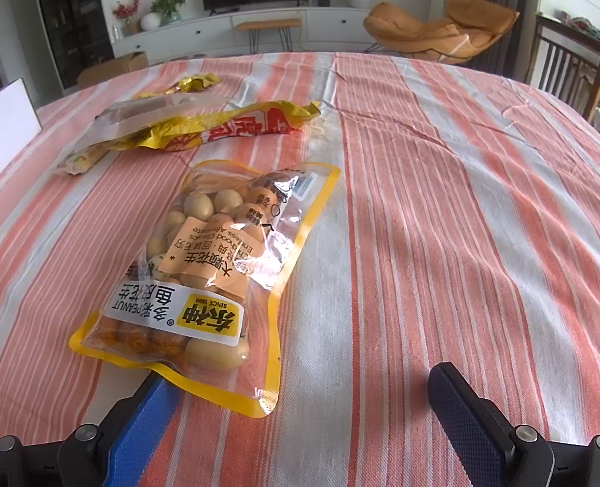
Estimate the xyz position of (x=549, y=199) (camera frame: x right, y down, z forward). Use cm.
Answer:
(18.0, -3.7, 17.9)

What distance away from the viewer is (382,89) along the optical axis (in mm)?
304

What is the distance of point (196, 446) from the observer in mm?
93

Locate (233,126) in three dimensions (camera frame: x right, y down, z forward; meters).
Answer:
(-0.048, -0.087, 0.223)

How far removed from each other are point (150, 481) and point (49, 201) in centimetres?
23.6

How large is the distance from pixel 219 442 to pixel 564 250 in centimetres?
21.0

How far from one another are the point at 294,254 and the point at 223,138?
0.14 meters

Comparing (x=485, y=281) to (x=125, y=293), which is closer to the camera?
(x=125, y=293)

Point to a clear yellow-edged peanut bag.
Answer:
[211, 275]

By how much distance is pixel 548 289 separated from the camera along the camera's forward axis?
0.13m

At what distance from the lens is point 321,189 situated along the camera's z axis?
16.6 cm

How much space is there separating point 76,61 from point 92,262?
3.54 metres

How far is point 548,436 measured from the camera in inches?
3.17

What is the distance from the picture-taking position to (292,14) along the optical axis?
2026mm

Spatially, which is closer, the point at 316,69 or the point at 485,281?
the point at 485,281

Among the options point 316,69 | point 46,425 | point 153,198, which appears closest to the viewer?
point 46,425

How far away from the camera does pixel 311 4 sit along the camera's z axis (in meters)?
2.10

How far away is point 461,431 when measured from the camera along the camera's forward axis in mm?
74

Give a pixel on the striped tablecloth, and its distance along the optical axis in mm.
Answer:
(485, 244), 152 mm
